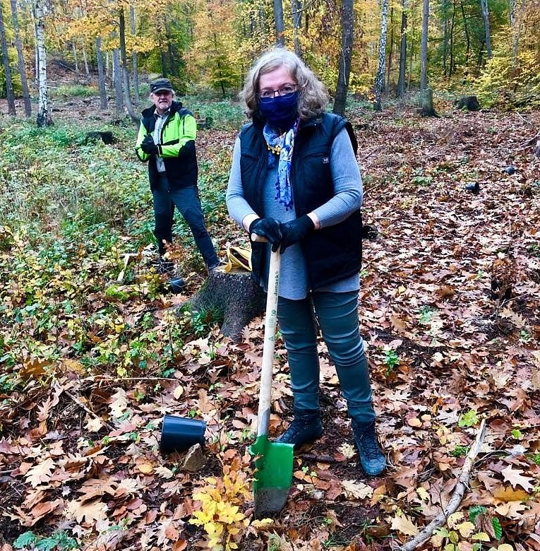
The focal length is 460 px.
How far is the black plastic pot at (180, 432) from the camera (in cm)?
302.3
